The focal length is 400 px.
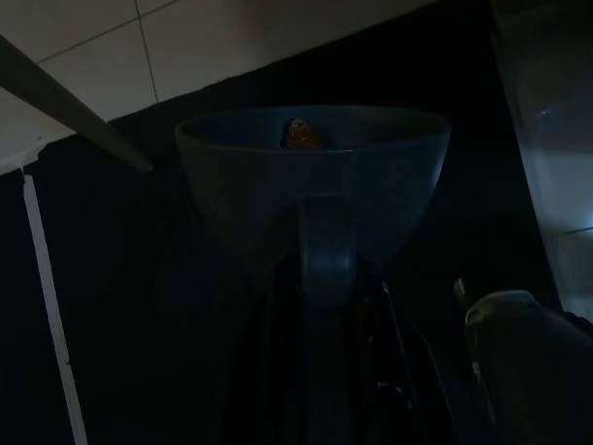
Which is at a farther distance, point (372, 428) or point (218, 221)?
point (218, 221)

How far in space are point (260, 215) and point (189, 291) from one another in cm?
54.0

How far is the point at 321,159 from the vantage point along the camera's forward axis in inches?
4.05

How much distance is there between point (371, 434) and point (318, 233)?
0.131 ft

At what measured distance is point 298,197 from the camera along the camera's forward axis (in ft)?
0.34

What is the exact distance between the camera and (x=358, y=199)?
10.9 centimetres

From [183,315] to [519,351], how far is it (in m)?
0.49

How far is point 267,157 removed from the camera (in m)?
0.11

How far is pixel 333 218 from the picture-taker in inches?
3.49

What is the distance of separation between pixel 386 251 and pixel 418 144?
35 millimetres

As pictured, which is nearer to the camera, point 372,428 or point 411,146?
point 372,428

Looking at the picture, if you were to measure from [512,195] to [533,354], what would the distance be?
1.154ft

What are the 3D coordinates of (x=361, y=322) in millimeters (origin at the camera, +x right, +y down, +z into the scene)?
(13, 20, 78)

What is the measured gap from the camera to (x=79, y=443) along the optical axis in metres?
0.66

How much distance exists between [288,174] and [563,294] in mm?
539

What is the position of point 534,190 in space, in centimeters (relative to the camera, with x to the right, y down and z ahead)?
(32.6, -4.4, 53.7)

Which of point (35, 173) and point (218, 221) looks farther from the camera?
point (35, 173)

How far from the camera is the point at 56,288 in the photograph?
0.69 meters

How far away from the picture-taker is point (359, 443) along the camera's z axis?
68mm

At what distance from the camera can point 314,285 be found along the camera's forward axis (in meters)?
0.08

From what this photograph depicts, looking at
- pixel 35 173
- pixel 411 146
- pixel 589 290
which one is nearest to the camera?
pixel 411 146

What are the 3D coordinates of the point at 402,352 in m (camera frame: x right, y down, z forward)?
(0.020, 0.024, 0.073)

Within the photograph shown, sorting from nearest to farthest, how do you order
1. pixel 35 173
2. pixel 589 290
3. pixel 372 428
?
pixel 372 428 < pixel 589 290 < pixel 35 173
